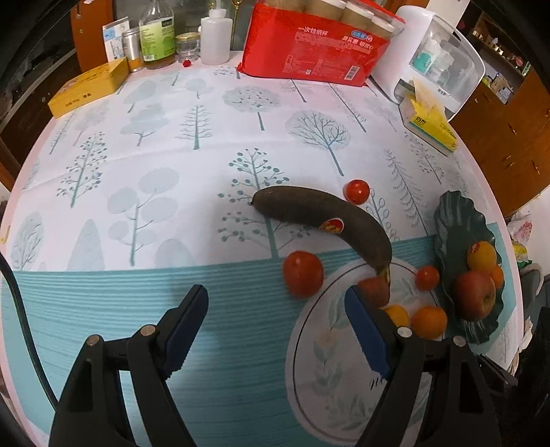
Q: The spot at (341,112) and the spot at (240,231): which one is nearer to the camera?
A: the spot at (341,112)
B: the spot at (240,231)
A: B: the spot at (240,231)
Q: If I'm looking through this camera, how far away is the spot at (250,304)?
A: 78 mm
B: 162 mm
A: B: 162 mm
Q: What's the range from the camera to the spot at (249,172)?
A: 114 mm
B: 62 mm
C: 213 mm
A: C: 213 mm
